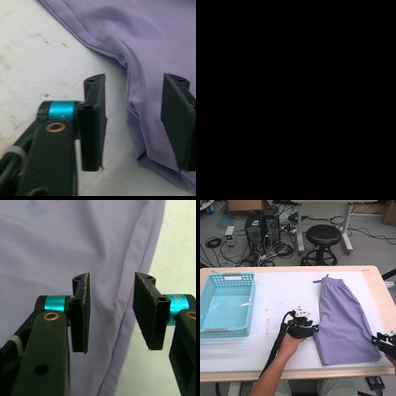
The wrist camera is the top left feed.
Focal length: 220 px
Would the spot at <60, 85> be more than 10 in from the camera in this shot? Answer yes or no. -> no
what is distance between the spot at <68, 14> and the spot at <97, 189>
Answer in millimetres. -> 135
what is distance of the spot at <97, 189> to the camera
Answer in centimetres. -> 11.8
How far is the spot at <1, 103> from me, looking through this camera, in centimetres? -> 13.6
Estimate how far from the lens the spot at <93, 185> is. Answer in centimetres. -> 11.8
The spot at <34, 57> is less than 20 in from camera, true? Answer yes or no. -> yes
